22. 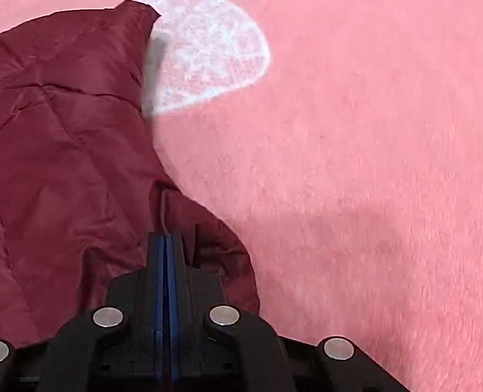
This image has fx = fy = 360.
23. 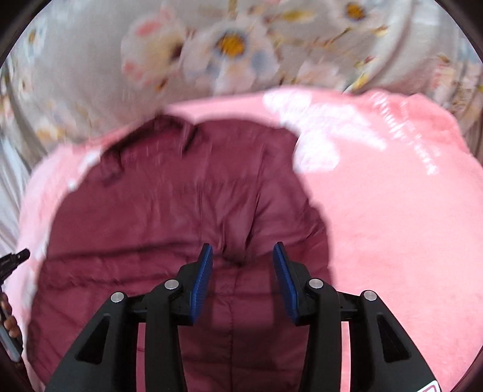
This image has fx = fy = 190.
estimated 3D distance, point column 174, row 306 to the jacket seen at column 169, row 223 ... 139 mm
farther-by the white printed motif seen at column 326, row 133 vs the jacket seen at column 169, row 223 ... 82 mm
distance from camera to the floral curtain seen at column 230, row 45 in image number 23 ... 298 mm
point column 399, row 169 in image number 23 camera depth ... 201 mm
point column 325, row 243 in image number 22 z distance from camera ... 142 mm
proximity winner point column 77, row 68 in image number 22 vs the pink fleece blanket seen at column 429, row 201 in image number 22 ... the pink fleece blanket seen at column 429, row 201 in image number 22
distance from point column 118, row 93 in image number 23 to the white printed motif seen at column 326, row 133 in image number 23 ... 502 mm
